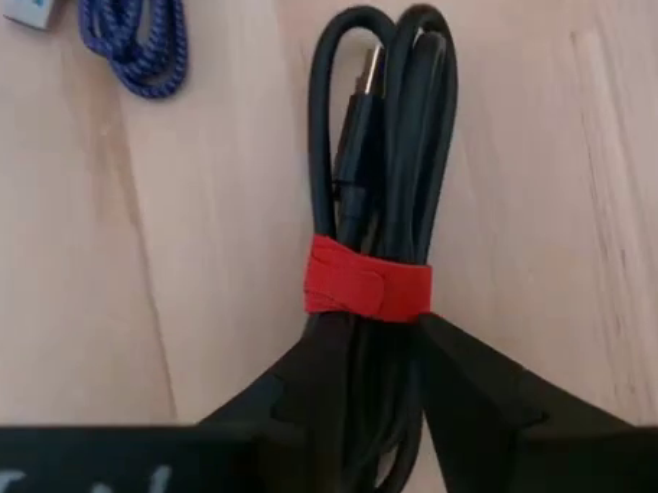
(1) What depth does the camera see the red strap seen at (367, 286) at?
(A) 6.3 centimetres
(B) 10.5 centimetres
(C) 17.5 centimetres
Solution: B
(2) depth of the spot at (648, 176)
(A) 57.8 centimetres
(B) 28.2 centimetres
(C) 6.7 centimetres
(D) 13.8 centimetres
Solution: D
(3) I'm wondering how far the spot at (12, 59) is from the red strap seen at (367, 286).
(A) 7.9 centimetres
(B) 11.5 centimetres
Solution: B
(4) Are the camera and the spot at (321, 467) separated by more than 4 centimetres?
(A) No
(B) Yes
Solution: B
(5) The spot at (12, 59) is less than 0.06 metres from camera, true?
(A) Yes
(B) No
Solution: B
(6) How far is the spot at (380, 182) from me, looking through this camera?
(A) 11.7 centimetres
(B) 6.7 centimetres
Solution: A
